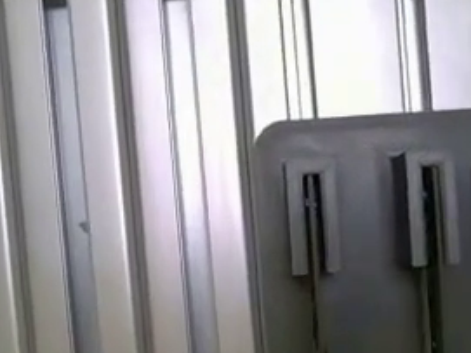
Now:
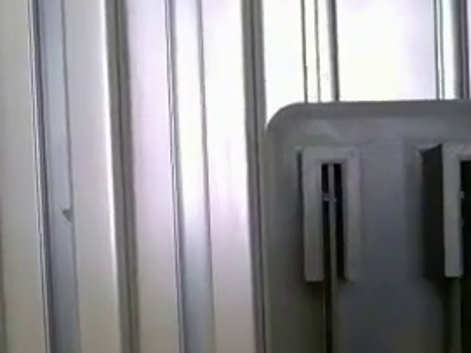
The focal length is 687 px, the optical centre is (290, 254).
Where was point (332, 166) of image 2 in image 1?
[312, 176]
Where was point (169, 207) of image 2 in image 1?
[172, 217]
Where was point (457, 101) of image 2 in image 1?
[420, 113]
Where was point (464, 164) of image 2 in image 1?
[426, 169]
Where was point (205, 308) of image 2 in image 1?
[208, 304]
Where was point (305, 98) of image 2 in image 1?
[287, 116]
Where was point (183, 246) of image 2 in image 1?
[186, 250]
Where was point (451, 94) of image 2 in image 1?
[415, 107]
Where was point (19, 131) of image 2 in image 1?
[39, 156]
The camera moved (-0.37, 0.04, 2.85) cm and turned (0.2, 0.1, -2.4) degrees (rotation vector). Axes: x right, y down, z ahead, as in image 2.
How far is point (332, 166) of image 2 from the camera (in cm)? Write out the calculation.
Match in image 1: (312, 176)
Lens distortion: small
Corrected for the turn = (312, 176) rotated by (-0.2, -0.1, 2.4) degrees = (314, 179)
Disparity in x = 314 - 332 = -18 px
Pixels from centre = 314 - 290 = 24 px
Depth = (focal length * move right - pixels from centre * move ahead) / disparity = (687 * (-0.37) - 24 * 2.85) / (-18) = (-254.19 - 68.4) / (-18) = -322.59 / (-18) = 17.9 cm
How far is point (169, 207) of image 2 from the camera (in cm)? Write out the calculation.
Match in image 1: (172, 217)
Lens distortion: small
Corrected for the turn = (172, 217) rotated by (-0.2, -0.1, 2.4) degrees = (172, 214)
Disparity in y = 214 - 207 = 7 px, too small to triangulate
Depth by eye: about 20.2 cm
